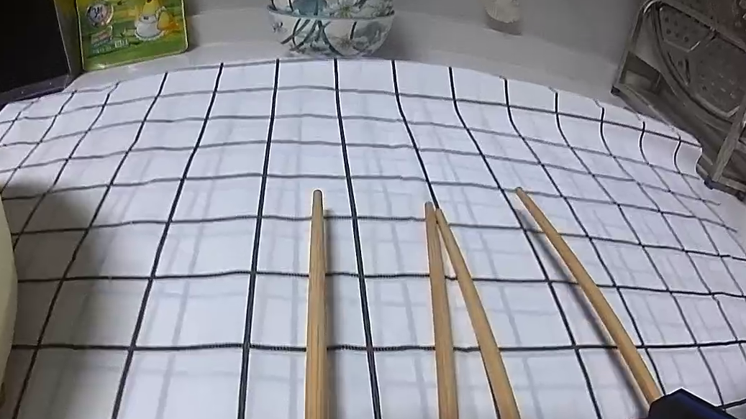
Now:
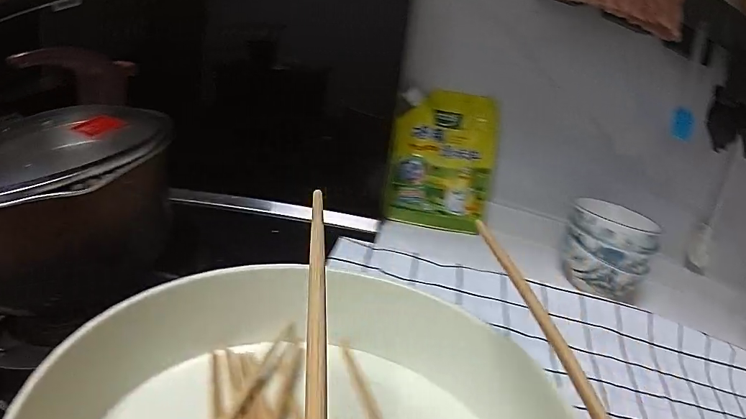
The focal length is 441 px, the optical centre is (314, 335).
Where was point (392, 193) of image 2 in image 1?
[85, 45]
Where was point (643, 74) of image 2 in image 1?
out of view
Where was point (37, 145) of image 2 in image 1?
out of view
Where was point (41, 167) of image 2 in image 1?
out of view
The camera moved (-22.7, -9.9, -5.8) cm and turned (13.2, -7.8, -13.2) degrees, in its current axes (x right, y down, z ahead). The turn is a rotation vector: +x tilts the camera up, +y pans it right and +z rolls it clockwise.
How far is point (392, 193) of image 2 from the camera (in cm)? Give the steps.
Match in image 1: (85, 45)
Lens distortion: too large to triangulate
Depth ≈ 51.9 cm
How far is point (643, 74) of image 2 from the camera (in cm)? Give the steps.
Match in image 1: out of view, so can't triangulate
Depth ≈ 35.5 cm
